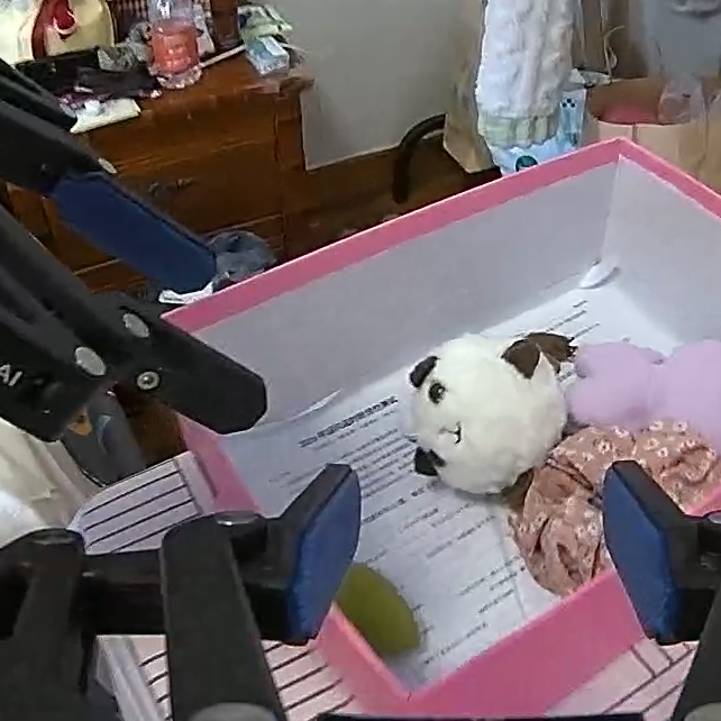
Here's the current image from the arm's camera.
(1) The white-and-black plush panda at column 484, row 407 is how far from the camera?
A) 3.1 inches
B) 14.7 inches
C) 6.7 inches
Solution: B)
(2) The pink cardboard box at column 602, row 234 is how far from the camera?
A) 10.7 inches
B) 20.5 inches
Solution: B)
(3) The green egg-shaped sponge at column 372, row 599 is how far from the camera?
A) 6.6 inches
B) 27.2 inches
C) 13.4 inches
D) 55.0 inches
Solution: C)
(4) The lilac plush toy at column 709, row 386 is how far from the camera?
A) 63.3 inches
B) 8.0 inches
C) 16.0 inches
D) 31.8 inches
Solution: C)
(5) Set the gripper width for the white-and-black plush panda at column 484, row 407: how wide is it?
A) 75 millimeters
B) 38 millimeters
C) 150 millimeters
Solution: A)
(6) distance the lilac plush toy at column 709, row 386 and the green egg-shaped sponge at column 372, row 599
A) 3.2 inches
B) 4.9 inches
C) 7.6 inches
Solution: C)
